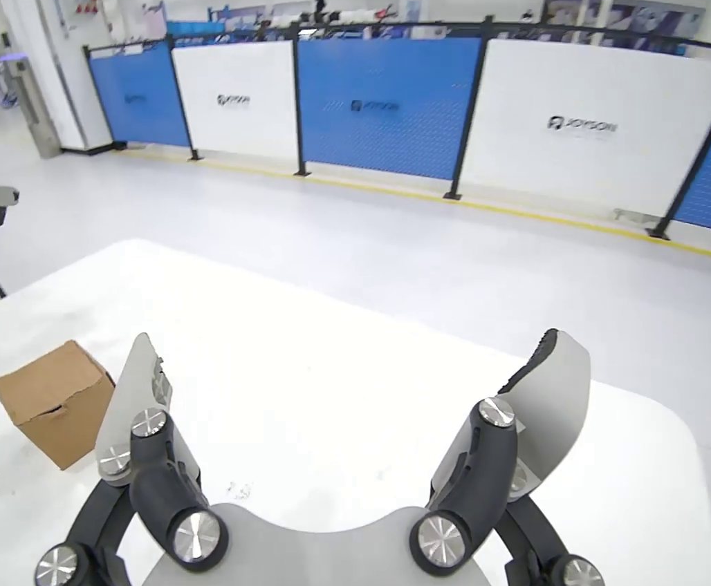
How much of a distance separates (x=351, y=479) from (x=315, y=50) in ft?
10.06

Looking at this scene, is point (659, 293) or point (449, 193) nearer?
point (659, 293)

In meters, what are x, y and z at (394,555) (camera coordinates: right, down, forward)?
(0.006, 0.046, 0.055)

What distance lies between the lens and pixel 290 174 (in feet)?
10.43

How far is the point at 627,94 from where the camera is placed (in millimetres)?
2090

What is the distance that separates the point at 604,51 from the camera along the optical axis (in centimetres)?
202.1

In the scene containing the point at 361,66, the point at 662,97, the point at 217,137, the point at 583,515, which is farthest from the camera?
the point at 217,137

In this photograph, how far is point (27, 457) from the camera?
0.994ft

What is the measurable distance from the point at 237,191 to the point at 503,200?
2.17 metres

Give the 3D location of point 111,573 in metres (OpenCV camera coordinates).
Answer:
(-0.053, 0.061, 0.061)

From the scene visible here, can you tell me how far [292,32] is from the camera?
2.56 meters

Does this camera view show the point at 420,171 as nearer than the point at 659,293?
No

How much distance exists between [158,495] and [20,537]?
363mm

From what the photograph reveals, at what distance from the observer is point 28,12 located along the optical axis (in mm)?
3012

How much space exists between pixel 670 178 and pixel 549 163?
757 mm

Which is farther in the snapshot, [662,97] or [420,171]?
[420,171]

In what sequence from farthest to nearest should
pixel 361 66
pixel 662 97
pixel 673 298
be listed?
1. pixel 361 66
2. pixel 662 97
3. pixel 673 298

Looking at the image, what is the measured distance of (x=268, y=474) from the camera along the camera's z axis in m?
0.31

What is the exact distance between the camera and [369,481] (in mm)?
311

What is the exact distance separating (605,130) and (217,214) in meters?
2.71

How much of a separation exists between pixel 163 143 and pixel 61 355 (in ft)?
13.48

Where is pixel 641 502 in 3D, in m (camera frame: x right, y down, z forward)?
(0.271, 0.198, 0.304)

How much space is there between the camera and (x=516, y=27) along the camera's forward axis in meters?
2.12
